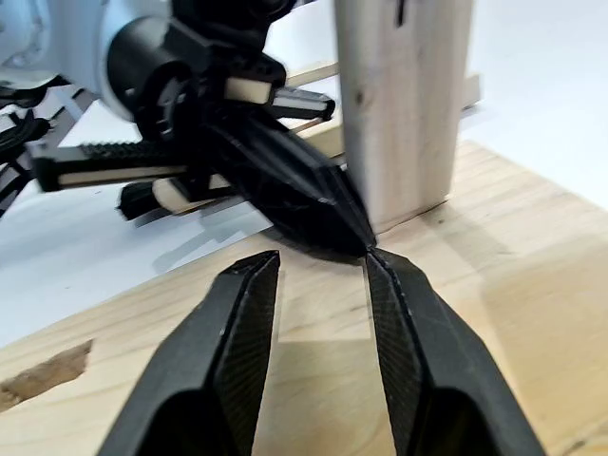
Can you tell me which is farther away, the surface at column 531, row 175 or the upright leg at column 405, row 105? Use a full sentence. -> Between the surface at column 531, row 175 and the upright leg at column 405, row 105, the greater distance from the camera belongs to the surface at column 531, row 175.
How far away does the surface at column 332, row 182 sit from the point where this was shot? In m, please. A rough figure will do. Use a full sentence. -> The z-distance from the camera to the surface at column 332, row 182 is 0.11 meters.
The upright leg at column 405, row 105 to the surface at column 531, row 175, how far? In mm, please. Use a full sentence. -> As the crow flies, the upright leg at column 405, row 105 to the surface at column 531, row 175 is 69 millimeters.
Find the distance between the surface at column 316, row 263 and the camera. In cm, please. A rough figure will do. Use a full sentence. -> From the lens, the surface at column 316, row 263 is about 12 centimeters away.
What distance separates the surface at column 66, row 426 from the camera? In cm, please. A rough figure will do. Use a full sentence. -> Along the camera's viewing axis, the surface at column 66, row 426 is 10 centimeters out.
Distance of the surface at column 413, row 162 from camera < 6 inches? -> Yes.
